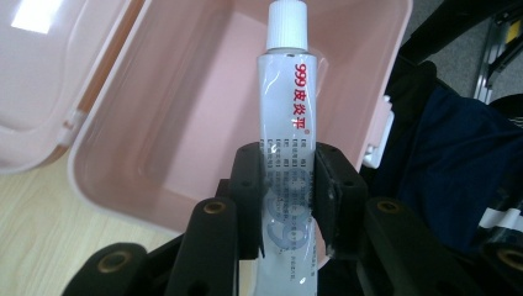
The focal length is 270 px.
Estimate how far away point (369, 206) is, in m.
0.072
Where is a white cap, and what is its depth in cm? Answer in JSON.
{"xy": [288, 40], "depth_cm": 9.6}
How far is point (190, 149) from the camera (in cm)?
27.3
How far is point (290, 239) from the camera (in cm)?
9.8
